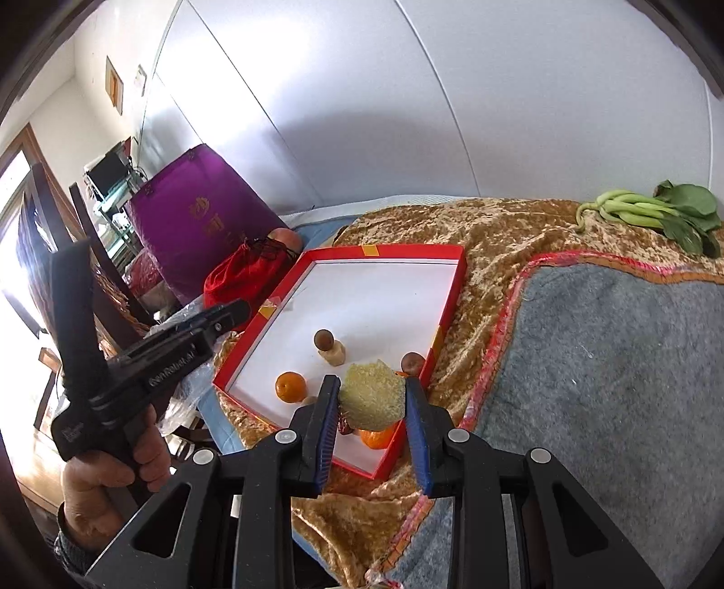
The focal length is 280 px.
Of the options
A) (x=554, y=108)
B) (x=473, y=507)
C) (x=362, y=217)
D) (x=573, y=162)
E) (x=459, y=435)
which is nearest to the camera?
(x=473, y=507)

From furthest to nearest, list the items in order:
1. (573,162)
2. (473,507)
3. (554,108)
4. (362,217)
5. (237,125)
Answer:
(237,125) > (362,217) > (573,162) > (554,108) > (473,507)

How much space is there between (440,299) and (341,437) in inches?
7.08

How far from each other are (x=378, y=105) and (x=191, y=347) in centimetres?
43.2

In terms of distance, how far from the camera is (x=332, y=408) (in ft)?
0.323

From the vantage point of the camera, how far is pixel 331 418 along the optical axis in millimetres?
94

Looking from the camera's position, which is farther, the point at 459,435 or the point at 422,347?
the point at 422,347

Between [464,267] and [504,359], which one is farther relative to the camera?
[464,267]

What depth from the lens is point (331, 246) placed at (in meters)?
0.451

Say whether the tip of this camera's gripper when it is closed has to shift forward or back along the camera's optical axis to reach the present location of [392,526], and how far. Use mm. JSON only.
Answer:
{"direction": "forward", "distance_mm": 33}

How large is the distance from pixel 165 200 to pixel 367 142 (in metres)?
0.382

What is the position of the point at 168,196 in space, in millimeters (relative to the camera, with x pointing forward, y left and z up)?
(372, 361, 205)

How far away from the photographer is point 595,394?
16.5cm

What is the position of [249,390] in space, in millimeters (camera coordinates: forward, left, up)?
(330, 158, -104)

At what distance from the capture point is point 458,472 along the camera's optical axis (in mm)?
66

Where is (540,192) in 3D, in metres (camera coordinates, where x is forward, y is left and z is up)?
(0.327, -0.253, 0.175)

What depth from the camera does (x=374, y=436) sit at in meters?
0.206

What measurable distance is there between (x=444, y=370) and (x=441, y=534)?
0.478 ft

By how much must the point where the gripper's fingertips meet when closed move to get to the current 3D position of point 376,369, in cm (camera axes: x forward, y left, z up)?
(-1.5, -0.2, 1.2)

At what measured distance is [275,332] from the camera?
1.260ft

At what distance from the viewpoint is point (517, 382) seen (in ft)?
0.676

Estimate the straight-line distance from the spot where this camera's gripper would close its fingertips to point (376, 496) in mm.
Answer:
126

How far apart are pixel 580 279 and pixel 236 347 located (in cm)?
42.6

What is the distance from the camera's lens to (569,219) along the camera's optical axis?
28.9 cm

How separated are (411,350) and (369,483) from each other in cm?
13.5

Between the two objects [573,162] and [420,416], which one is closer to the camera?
[420,416]

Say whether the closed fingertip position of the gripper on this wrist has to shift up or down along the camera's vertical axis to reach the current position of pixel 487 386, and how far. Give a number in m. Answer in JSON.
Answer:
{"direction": "down", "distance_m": 0.027}
